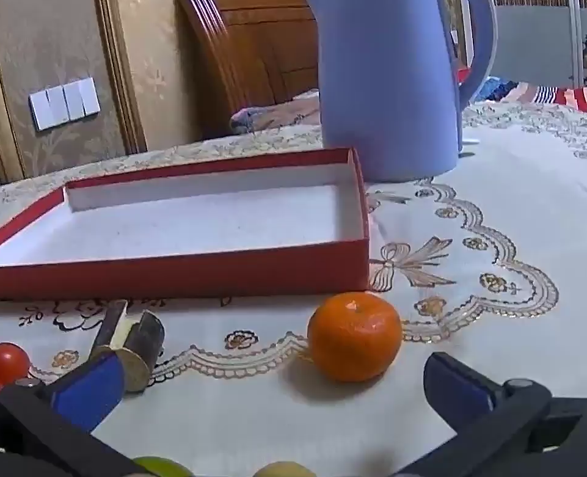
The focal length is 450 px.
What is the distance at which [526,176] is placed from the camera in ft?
1.362

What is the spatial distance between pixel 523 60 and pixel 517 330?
367.1cm

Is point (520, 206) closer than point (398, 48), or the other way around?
point (520, 206)

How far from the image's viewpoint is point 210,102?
1305 mm

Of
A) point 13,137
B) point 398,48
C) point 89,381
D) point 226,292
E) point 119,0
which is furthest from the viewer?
point 119,0

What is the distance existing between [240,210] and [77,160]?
0.822 m

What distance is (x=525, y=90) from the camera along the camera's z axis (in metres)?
2.039

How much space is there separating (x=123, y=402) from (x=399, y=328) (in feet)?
0.460

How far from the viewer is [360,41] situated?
0.409 m

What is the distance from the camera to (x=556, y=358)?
193 millimetres

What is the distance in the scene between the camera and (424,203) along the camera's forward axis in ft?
1.257

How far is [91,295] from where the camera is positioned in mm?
295

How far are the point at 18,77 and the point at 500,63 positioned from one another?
3.493 meters

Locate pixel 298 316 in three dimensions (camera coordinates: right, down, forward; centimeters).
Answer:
(0.3, 4.5, 25.9)

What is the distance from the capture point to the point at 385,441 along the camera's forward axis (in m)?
0.170

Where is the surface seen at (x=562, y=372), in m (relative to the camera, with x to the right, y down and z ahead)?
(0.129, 0.063, 0.184)

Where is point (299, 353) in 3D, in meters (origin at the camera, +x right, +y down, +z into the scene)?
(0.003, 0.059, 0.230)

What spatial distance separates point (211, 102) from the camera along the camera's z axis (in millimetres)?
1305

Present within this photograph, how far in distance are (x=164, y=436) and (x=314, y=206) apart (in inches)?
9.91

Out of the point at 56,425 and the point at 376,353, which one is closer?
the point at 56,425

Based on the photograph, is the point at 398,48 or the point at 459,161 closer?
the point at 398,48

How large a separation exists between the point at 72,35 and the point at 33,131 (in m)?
0.263

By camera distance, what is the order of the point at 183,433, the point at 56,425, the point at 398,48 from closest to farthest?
the point at 56,425, the point at 183,433, the point at 398,48
